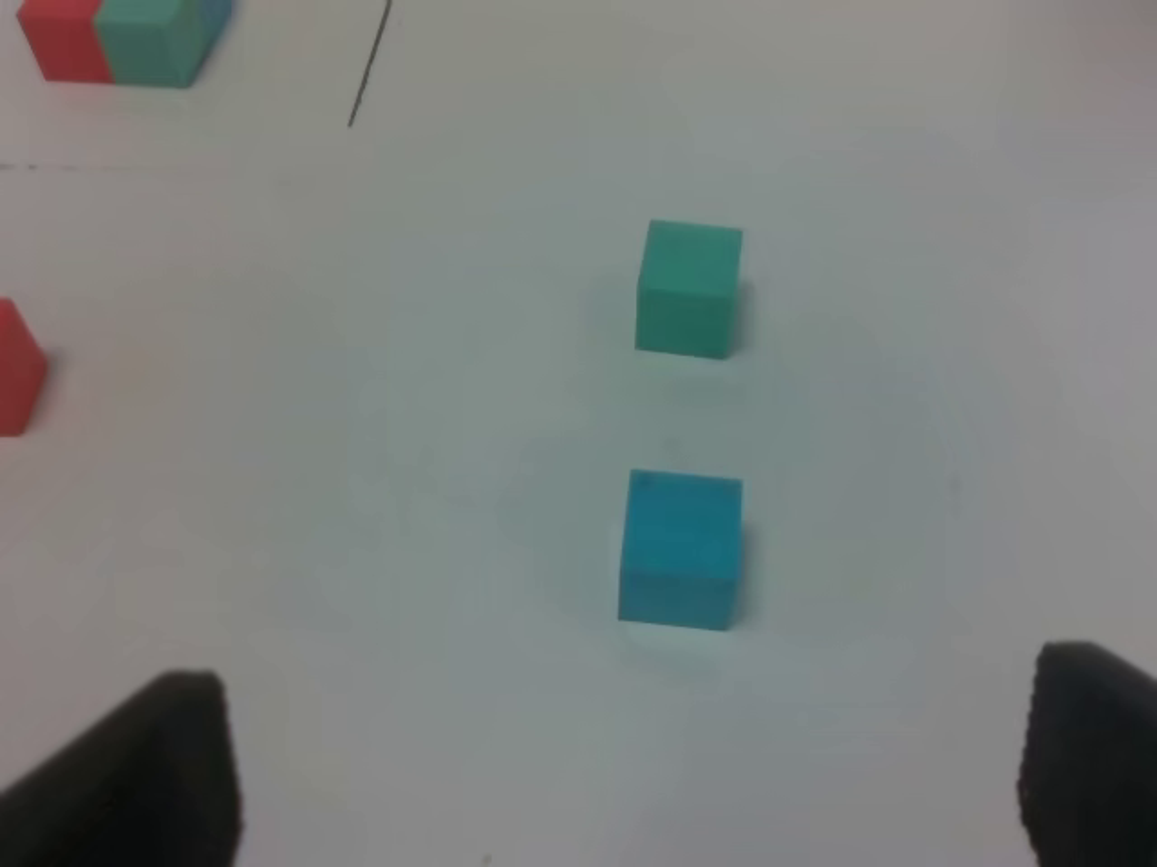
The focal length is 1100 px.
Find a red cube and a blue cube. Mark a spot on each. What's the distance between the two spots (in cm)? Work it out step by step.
Red cube: at (22, 360), depth ≈ 45.7 cm
Blue cube: at (680, 568), depth ≈ 38.0 cm
Difference across the image ≈ 27.5 cm
Depth difference = 45.7 − 38.0 = 7.7 cm
Distance = √(difference across the image² + depth difference²) = √(27.5² + 7.7²) = 28.6 cm
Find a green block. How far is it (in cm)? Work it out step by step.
Position in the image: (154, 40)
Edge pixels: (102, 43), (208, 43)
Span in pixels = 208 − 102 = 106 px
Real span ≈ 5.6 cm
Distance = focal length × real span ÷ span in pixels = 1100 × 5.6 ÷ 106 = 58.1 cm
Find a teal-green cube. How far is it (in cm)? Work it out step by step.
Position in the image: (689, 279)
Edge pixels: (681, 353), (695, 225)
Span in pixels = √((695 − 681)² + (353 − 225)²) = 129 px
Real span ≈ 5.6 cm
Distance = focal length × real span ÷ span in pixels = 1100 × 5.6 ÷ 129 = 47.8 cm
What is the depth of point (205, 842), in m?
0.110
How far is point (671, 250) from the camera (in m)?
0.477
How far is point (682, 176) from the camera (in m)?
0.570
